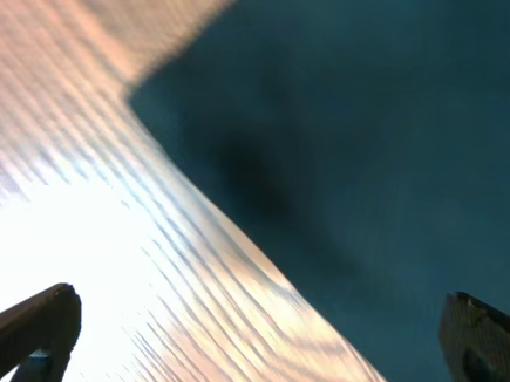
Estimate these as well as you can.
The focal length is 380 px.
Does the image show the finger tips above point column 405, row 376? Yes.
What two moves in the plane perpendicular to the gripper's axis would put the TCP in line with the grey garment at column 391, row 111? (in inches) Move the gripper 2.3 in to the right and 0.8 in up.
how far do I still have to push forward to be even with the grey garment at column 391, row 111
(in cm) It's 9.9 cm.
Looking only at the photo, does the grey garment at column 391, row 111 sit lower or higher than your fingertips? In the photo, the grey garment at column 391, row 111 appears higher than the fingertips.
